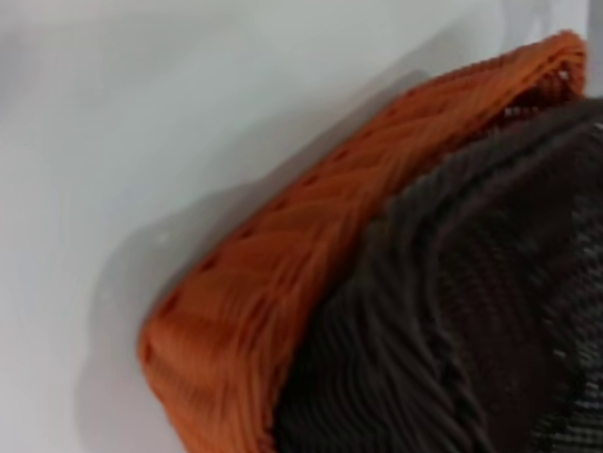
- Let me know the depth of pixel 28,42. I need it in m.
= 0.200
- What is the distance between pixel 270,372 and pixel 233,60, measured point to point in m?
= 0.137
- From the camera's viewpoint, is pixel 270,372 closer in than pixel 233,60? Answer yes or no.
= Yes.
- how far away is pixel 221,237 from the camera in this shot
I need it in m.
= 0.287
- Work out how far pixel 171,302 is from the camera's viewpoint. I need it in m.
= 0.259
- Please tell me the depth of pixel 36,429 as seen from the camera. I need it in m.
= 0.235
